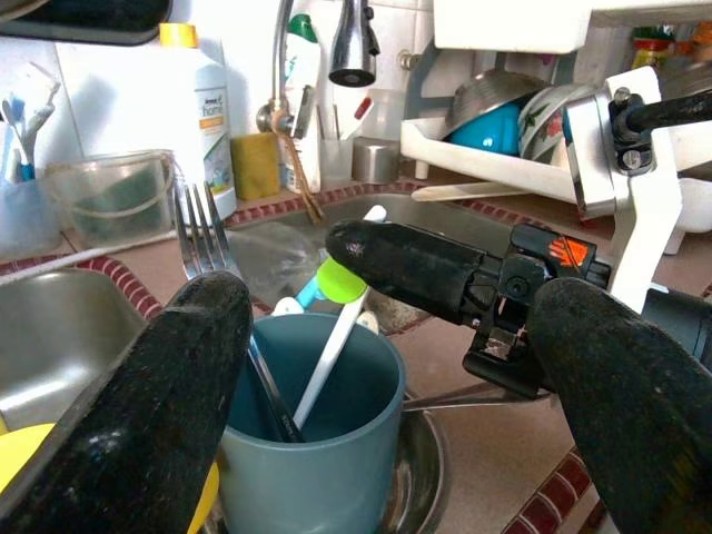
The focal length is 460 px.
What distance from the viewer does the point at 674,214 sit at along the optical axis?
14.5 centimetres

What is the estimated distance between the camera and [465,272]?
0.555 feet

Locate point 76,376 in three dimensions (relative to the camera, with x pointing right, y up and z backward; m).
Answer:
(-0.319, -0.127, -0.492)

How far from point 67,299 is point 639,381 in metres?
0.531

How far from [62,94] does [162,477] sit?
1.870 feet

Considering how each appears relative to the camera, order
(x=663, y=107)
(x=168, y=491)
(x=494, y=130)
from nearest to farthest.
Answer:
(x=168, y=491)
(x=663, y=107)
(x=494, y=130)

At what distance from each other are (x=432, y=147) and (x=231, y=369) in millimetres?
682

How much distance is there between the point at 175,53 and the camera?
486mm

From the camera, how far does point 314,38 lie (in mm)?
615

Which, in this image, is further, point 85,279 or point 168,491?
point 85,279

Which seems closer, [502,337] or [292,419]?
[502,337]

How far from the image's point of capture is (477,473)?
0.808 ft

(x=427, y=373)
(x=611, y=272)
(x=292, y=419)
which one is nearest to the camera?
(x=611, y=272)

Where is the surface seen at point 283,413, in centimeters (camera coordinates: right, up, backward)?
(-3.7, -7.0, -20.7)

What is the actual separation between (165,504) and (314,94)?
621 mm

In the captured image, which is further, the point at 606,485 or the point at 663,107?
the point at 663,107

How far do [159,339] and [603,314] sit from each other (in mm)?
76

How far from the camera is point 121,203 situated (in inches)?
18.13

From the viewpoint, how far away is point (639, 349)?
69 millimetres

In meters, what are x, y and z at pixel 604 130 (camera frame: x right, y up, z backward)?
(0.081, 0.044, -0.150)

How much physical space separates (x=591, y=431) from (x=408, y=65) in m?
0.826

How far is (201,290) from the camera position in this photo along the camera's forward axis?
0.286ft

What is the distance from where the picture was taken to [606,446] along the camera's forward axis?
2.85 inches
